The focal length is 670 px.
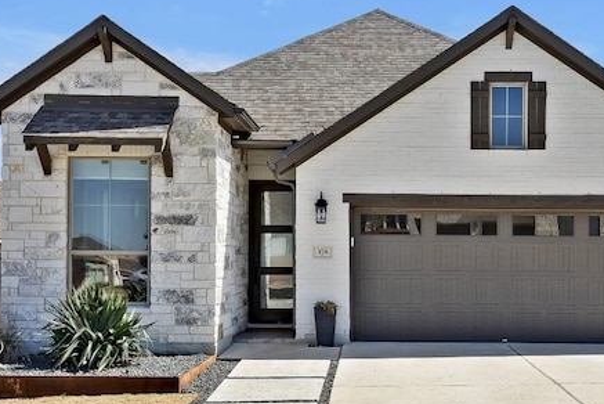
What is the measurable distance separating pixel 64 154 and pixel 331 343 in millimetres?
5060

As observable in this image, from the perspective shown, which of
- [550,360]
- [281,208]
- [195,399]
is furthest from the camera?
[281,208]

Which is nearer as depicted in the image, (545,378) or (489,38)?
(545,378)

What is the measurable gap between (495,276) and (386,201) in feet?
7.39

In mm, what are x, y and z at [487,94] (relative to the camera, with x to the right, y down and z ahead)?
(3094, -1792, 11009)

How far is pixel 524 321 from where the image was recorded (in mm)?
11076

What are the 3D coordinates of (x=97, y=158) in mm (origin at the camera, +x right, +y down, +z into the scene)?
(-3075, -657, 10410)

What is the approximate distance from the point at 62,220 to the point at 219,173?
241 cm

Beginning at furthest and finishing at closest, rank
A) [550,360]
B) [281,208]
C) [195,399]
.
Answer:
[281,208]
[550,360]
[195,399]

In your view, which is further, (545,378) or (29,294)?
(29,294)

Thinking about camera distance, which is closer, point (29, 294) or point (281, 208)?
point (29, 294)

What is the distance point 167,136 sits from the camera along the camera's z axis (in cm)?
999

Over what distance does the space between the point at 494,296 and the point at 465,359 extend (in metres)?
1.76

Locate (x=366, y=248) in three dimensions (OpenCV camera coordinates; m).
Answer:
(1.10, 0.78, 11.30)

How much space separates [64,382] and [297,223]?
4.38 m

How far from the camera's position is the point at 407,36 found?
15663mm

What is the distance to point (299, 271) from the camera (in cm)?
1117

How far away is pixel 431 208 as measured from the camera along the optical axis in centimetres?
1117

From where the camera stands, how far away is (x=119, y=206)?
10.5m

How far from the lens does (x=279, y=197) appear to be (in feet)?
42.2

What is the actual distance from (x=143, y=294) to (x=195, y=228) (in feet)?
4.22

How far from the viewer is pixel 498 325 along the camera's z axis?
11096mm

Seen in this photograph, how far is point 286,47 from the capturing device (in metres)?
15.5
